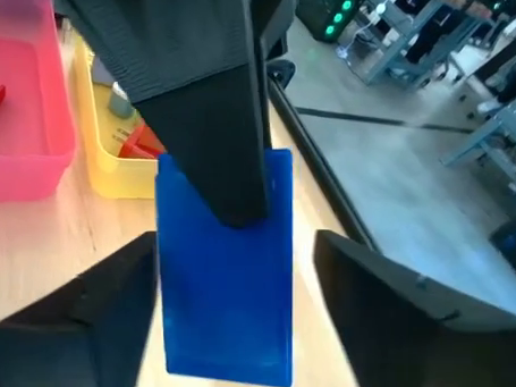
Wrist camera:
where's the blue block near <226, 288> from the tool tip, lateral vertical and depth
Tell me briefly.
6 millimeters to the left, 3 millimeters down and 16 millimeters back to get there.
